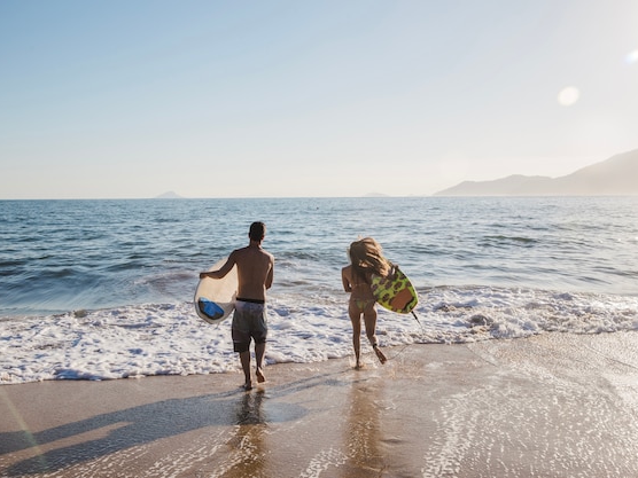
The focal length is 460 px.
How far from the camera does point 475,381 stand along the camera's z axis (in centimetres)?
559

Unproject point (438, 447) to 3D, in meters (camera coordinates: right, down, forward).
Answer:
(1.03, 1.79, 3.94)

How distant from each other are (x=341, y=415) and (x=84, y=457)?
230 cm

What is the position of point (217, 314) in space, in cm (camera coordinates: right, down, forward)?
(-133, 100, 609)

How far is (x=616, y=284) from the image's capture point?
13.3m

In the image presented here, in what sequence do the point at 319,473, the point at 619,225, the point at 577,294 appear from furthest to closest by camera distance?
the point at 619,225, the point at 577,294, the point at 319,473

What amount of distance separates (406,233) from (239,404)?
28.3m

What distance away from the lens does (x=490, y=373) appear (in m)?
5.88

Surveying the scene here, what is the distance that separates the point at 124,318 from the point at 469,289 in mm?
8454

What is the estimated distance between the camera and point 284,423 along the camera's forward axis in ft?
14.7

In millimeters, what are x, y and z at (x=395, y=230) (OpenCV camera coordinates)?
(5815, -602, 35002)

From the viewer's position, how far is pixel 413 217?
178 feet

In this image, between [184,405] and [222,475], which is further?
[184,405]

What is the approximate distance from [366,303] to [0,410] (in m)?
4.29

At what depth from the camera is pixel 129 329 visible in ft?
28.6

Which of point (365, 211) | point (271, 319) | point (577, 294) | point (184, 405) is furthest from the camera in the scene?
point (365, 211)

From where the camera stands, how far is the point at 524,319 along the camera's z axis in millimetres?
8671

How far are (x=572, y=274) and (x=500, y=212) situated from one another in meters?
50.7

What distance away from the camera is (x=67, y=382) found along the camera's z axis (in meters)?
5.86

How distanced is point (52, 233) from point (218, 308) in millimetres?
32175

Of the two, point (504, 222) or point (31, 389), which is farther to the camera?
point (504, 222)

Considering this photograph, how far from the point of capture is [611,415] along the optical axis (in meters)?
4.52
